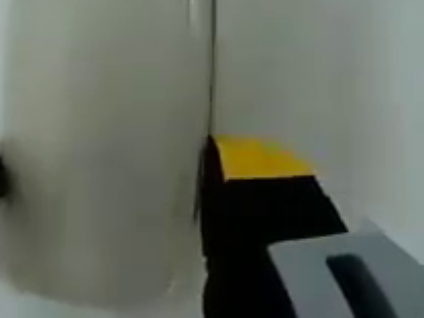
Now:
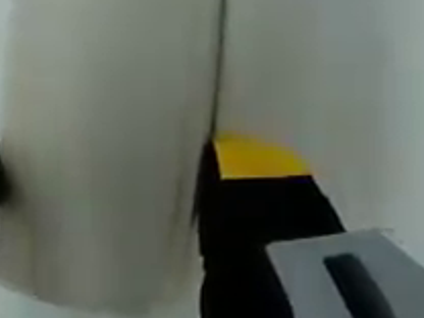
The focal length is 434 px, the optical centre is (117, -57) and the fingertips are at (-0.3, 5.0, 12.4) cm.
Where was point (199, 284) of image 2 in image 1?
[202, 283]
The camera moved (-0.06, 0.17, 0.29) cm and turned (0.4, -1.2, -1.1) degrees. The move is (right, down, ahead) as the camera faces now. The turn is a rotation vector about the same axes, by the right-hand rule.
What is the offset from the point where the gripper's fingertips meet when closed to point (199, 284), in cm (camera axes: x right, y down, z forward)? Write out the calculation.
Match in image 1: (202, 283)
Lens distortion: too large to triangulate
Estimated depth ≈ 9.6 cm
Right of the camera ≈ 2.4 cm
Down from the camera ≈ 10.0 cm
From the fingertips = (right, down, depth) - fingertips = (2.4, 10.0, 9.6) - (-0.3, 5.0, 12.4) = (2.7, 5.0, -2.8) cm
Would closing now pinch that exact spot? no
